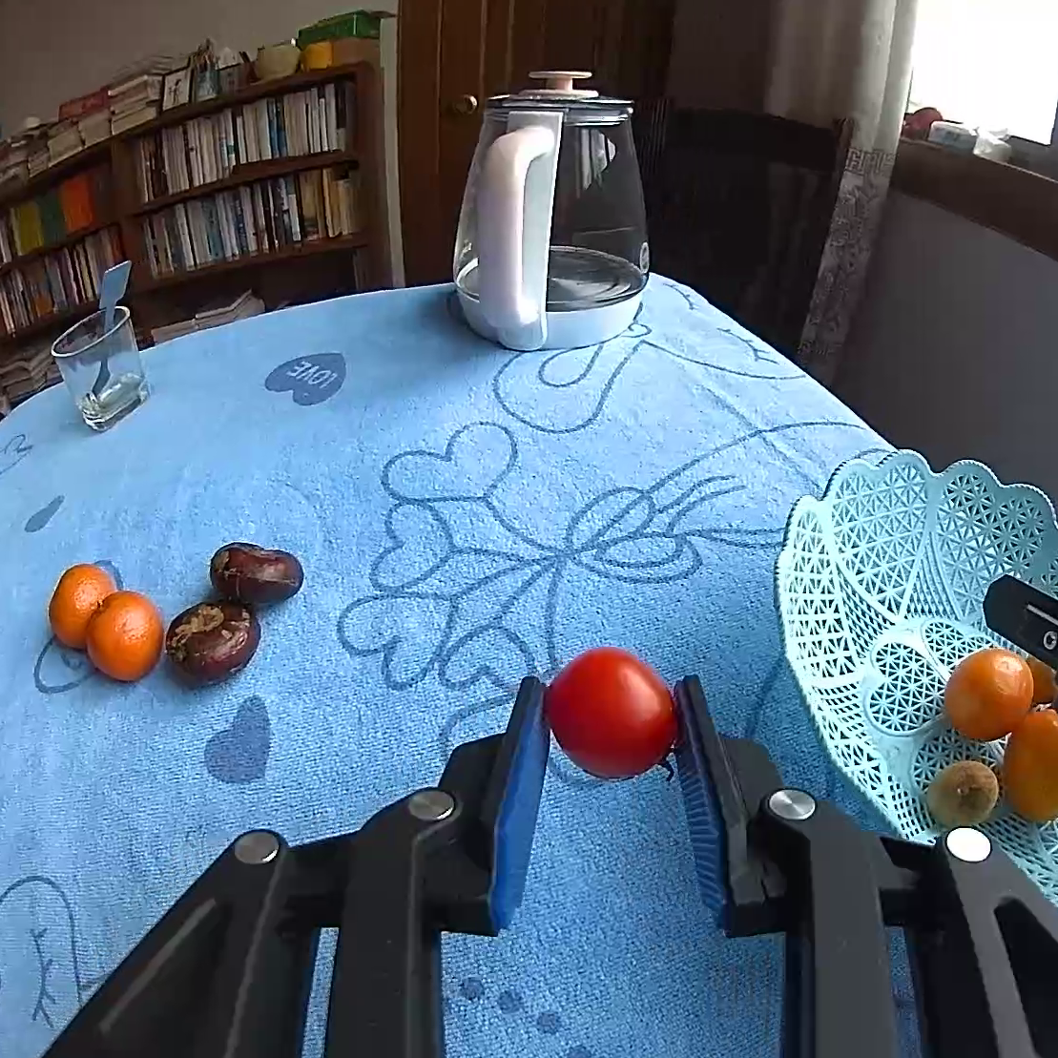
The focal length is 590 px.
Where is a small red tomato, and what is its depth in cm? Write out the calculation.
Position in the image: (608, 704)
Endpoints: (578, 657), (646, 770)
Apparent size = √((646 − 578)² + (770 − 657)²) = 132 px
Actual size ≈ 2.6 cm
Distance = focal length × actual size ÷ apparent size = 590 × 2.6 ÷ 132 = 11.6 cm
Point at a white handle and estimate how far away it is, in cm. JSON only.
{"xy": [518, 170], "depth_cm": 28.1}
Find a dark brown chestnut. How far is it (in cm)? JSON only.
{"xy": [242, 570], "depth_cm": 20.4}
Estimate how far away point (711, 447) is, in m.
0.330
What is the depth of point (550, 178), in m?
0.325
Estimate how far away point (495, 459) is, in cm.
30.6
